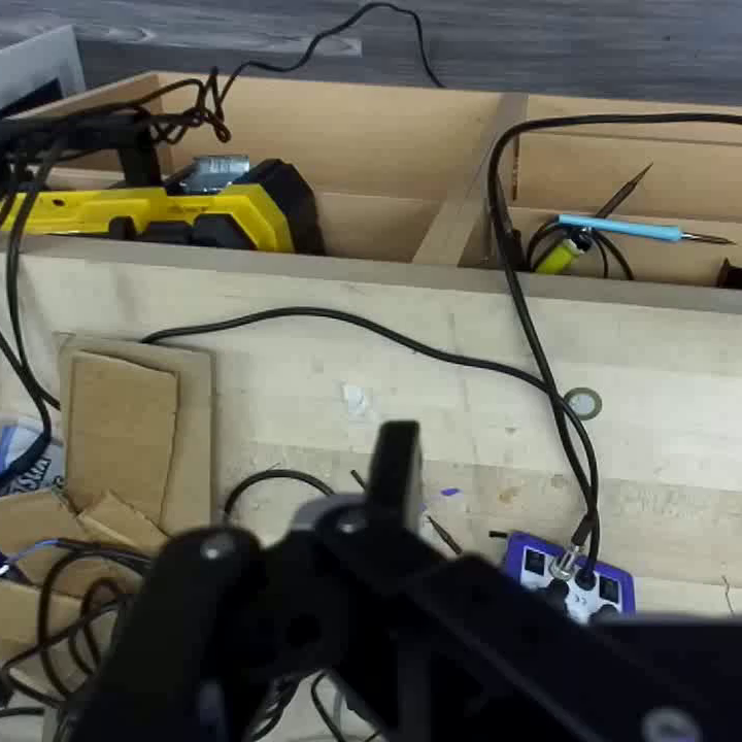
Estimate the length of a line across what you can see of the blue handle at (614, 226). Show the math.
Physical size ≈ 12.3 cm
Endpoints: (558, 220), (681, 235)
Size in pixels = √((681 − 558)² + (235 − 220)²) = 124 px
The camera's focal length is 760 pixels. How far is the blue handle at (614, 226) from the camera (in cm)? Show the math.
Distance = focal length × physical size / size in pixels = 760 × 12.3 / 124 = 75.4 cm
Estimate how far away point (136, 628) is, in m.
0.091
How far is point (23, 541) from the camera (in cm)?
57.1
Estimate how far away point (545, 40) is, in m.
1.271
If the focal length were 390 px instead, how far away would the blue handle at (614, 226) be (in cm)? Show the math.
Distance = focal length × physical size / size in pixels = 390 × 12.3 / 124 = 38.7 cm
